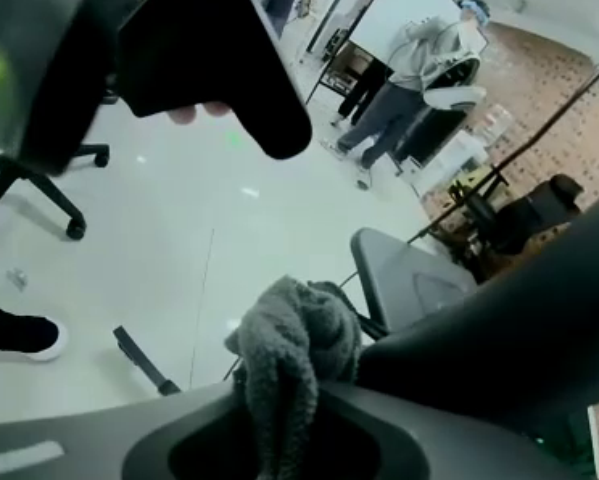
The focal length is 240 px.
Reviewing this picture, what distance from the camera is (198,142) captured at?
3.992 ft

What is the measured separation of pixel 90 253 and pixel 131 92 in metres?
0.76

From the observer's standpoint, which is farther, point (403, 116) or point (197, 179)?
point (403, 116)

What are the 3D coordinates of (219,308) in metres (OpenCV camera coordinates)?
(-0.259, 0.222, 0.745)

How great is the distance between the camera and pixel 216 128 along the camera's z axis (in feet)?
4.56

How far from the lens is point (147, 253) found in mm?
718

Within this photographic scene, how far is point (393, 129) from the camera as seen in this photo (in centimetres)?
186.7

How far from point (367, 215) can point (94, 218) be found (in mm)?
1559

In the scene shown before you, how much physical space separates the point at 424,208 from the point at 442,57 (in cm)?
151.4

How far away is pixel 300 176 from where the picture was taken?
1515 mm

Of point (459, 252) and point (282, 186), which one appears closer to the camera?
point (282, 186)

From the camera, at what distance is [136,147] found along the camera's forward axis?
3.190ft

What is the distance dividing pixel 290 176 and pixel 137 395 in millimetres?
1304

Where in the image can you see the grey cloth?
(287, 356)

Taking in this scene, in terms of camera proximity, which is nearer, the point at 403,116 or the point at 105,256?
the point at 105,256

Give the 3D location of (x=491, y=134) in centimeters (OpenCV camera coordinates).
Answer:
(210.1, -116.4, 219.2)

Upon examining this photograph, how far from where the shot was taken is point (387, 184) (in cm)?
228.1

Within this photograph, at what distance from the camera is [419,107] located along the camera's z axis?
170.9cm
